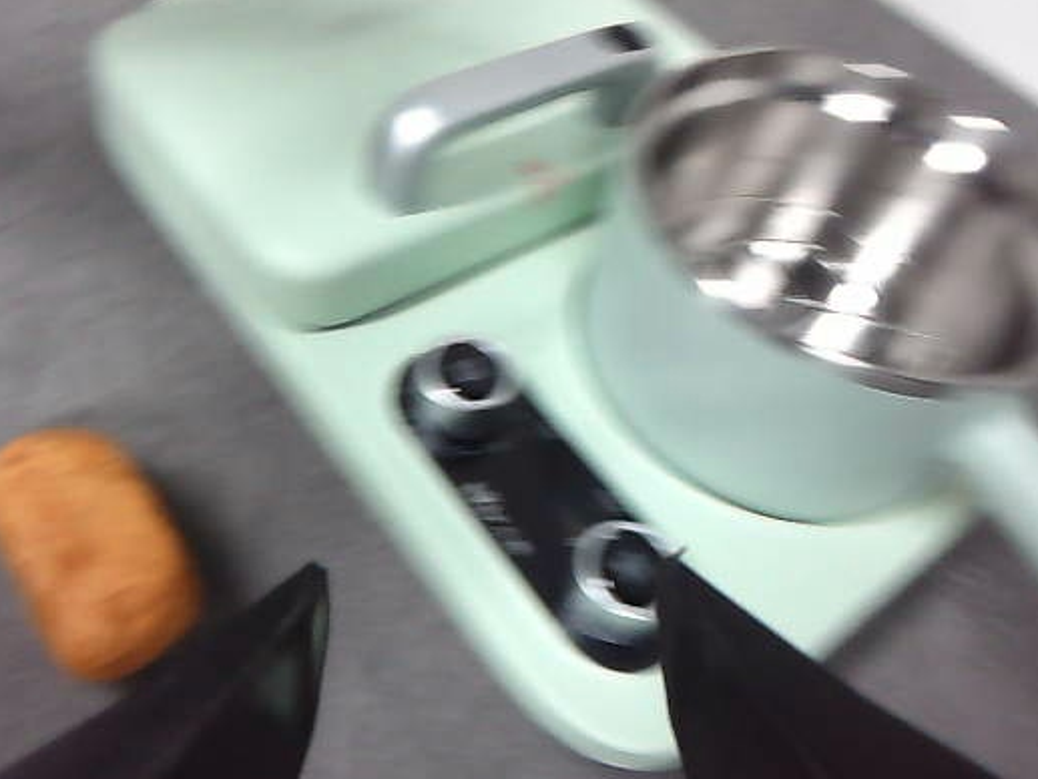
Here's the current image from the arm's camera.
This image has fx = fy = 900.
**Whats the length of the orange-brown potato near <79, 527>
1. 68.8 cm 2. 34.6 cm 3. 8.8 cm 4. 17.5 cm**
3. 8.8 cm

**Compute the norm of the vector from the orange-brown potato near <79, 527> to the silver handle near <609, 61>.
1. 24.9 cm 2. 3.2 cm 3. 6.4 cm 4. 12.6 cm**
1. 24.9 cm

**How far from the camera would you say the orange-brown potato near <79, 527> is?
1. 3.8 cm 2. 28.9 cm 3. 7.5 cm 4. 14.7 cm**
2. 28.9 cm

